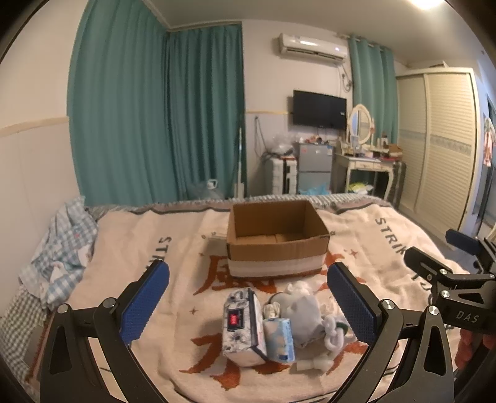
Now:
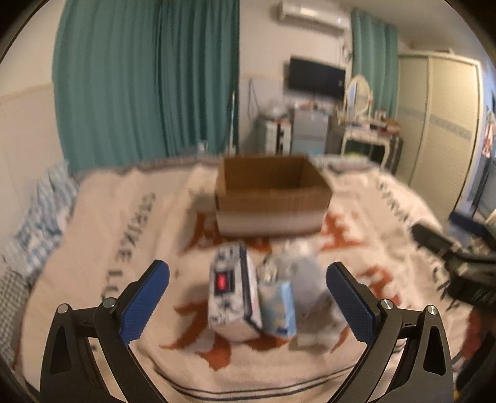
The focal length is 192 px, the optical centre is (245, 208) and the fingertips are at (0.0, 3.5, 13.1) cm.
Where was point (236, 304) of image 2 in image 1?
[245, 337]
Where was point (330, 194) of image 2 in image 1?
[328, 239]
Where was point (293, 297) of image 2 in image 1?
[292, 331]
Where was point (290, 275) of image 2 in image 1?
[291, 313]
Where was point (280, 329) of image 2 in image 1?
[281, 356]
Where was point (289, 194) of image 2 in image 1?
[292, 240]
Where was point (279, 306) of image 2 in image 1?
[280, 338]
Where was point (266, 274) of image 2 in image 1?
[270, 312]
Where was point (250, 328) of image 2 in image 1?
[256, 355]
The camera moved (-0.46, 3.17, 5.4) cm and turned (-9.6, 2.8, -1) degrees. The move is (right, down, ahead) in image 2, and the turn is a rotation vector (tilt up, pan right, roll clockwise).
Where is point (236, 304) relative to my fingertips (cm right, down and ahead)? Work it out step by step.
Same point in image 1: (245, 337)
Lens distortion: too large to triangulate
Depth ≈ 18.9 cm
Right of the camera ≈ -1.0 cm
Down from the camera ≈ 10.4 cm
Offset = (right, down, depth) − fingertips = (-1.0, 10.4, 18.9) − (0.0, 3.5, 13.1) = (-1.0, 6.9, 5.8) cm
Between the fingers? no
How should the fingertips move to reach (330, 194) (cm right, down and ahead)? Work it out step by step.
Same point in image 1: (328, 239)
Lens distortion: too large to triangulate
Depth ≈ 32.9 cm
Right of the camera ≈ 15.7 cm
Down from the camera ≈ -2.6 cm
Offset = (right, down, depth) − fingertips = (15.7, -2.6, 32.9) − (0.0, 3.5, 13.1) = (15.7, -6.1, 19.8) cm
Between the fingers? no
